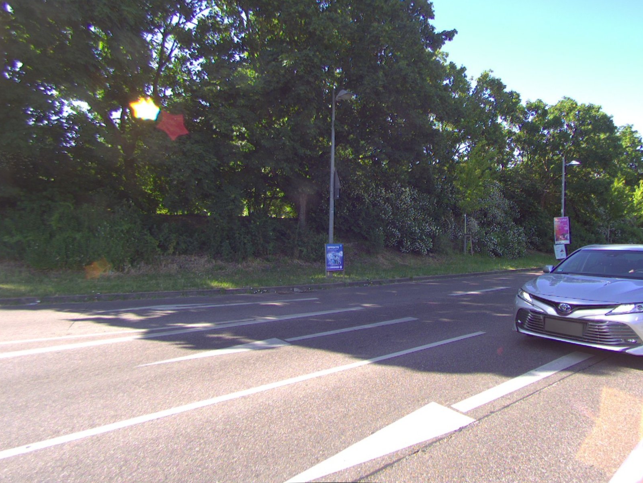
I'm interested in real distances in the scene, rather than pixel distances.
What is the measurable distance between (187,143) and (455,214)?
702 inches

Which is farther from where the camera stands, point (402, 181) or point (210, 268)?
point (402, 181)

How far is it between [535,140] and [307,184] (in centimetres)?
1986

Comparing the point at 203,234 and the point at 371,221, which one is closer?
the point at 203,234

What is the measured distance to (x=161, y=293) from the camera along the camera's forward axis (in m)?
10.3

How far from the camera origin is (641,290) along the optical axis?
15.9 feet

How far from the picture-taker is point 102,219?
14.4 m

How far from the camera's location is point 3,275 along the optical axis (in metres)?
10.9

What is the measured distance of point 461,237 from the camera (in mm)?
22742

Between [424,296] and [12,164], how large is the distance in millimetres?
14198

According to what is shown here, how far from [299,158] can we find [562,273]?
1007 cm

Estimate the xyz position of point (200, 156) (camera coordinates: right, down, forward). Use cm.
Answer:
(-365, -248, 1223)

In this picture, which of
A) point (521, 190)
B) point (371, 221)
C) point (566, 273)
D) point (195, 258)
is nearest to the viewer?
point (566, 273)

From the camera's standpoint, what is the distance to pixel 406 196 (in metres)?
22.0

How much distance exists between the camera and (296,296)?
34.1 feet

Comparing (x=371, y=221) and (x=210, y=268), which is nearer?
(x=210, y=268)

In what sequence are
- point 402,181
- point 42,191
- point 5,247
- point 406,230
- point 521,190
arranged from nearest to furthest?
point 5,247 → point 42,191 → point 406,230 → point 402,181 → point 521,190

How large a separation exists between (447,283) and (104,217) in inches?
463

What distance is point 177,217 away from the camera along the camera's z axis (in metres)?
16.5

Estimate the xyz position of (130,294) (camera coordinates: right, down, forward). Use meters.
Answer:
(-4.68, 1.24, 10.06)

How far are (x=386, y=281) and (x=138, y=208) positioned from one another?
413 inches

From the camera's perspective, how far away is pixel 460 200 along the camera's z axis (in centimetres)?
2474

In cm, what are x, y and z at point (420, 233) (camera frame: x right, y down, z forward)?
(497, -39, 1983)
